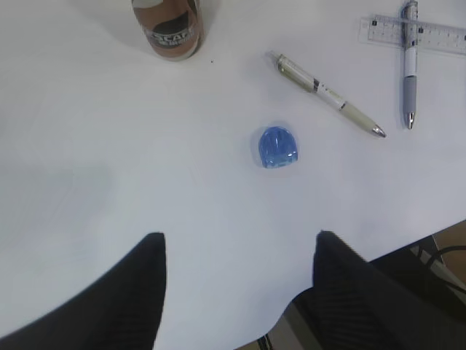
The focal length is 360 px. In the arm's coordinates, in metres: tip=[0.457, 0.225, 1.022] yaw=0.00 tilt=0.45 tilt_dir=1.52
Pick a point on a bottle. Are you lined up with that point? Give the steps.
Bottle: at (170, 23)
Spot straight below the gripper: (231, 214)
Error right in the image ≈ -0.052 m
Error up in the image ≈ 0.163 m
Image right, in the arm's axes = (cos(yaw), sin(yaw)) = (cos(0.00), sin(0.00)) = (1.000, 0.000)
Image up, in the arm's axes = (-sin(yaw), cos(yaw)) = (0.000, 1.000)
Move = error right · image right + error up · image up = -0.052 · (1.000, 0.000) + 0.163 · (0.000, 1.000) = (-0.052, 0.163) m
Goal = tip + move = (0.457, 0.225) + (-0.052, 0.163) = (0.405, 0.388) m
Length of the move = √((-0.052)² + 0.163²) = 0.171 m
Lined up (within 0.02 m)? 0.171 ≥ 0.02, so no
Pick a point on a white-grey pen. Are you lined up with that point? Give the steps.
White-grey pen: at (296, 74)
Spot straight below the gripper: (231, 214)
Error right in the image ≈ 0.067 m
Error up in the image ≈ 0.145 m
Image right, in the arm's axes = (cos(yaw), sin(yaw)) = (cos(0.00), sin(0.00)) = (1.000, 0.000)
Image up, in the arm's axes = (-sin(yaw), cos(yaw)) = (0.000, 1.000)
Move = error right · image right + error up · image up = 0.067 · (1.000, 0.000) + 0.145 · (0.000, 1.000) = (0.067, 0.145) m
Goal = tip + move = (0.457, 0.225) + (0.067, 0.145) = (0.524, 0.370) m
Length of the move = √(0.067² + 0.145²) = 0.160 m
Lined up (within 0.02 m)? 0.160 ≥ 0.02, so no
